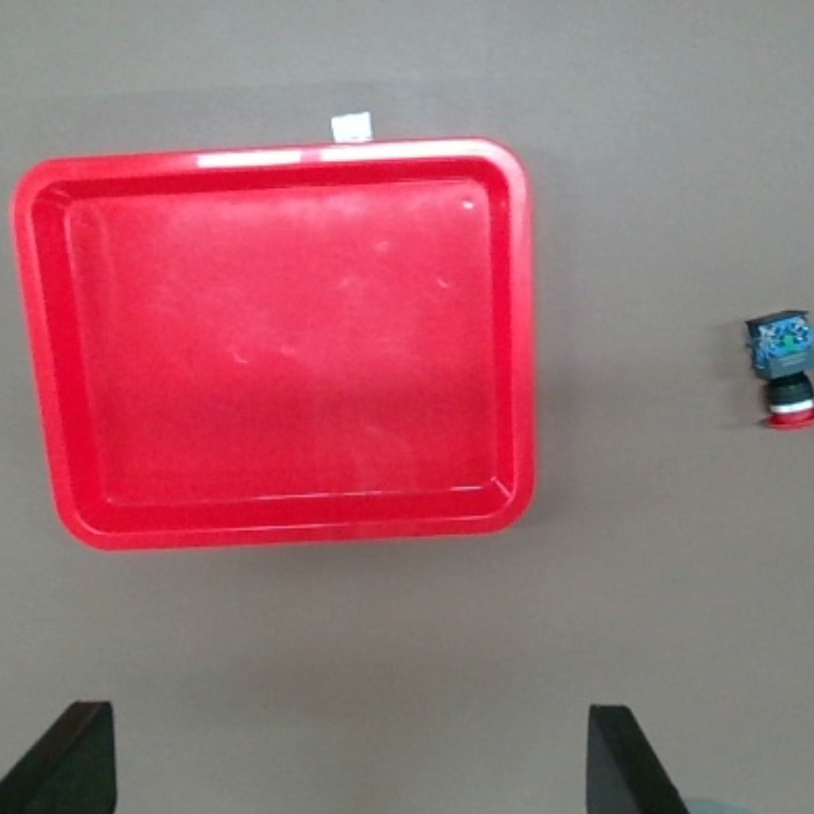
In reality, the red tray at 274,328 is 329 mm wide.
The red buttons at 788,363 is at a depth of 535 mm.
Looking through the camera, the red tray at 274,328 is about 551 mm away.
